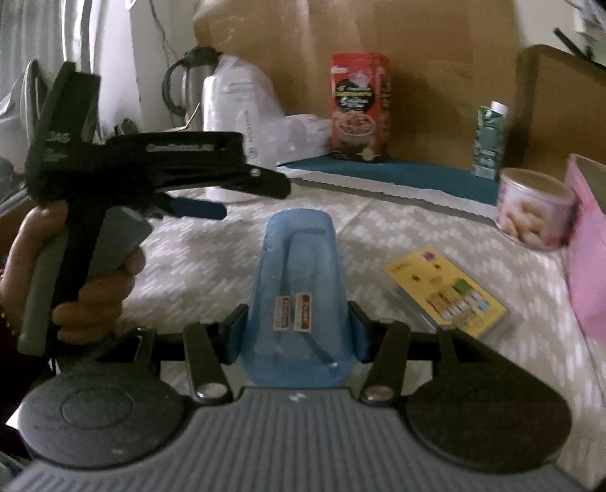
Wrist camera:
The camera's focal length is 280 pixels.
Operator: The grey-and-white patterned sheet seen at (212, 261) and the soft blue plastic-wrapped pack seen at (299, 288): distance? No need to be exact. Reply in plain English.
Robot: Best guess: 12 cm.
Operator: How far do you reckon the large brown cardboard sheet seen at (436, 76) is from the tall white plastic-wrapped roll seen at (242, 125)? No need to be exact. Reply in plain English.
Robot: Just about 38 cm.
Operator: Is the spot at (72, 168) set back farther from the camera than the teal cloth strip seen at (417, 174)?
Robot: Nope
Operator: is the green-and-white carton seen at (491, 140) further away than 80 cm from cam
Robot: Nope
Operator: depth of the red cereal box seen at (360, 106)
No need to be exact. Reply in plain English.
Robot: It's roughly 40 cm from the lens.
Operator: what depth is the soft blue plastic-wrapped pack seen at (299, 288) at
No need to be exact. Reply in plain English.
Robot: Somewhere near 12 cm.
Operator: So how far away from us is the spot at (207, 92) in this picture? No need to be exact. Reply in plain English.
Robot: Approximately 27 cm.
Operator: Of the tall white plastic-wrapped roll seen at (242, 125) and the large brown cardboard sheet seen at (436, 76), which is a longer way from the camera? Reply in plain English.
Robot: My answer is the large brown cardboard sheet.
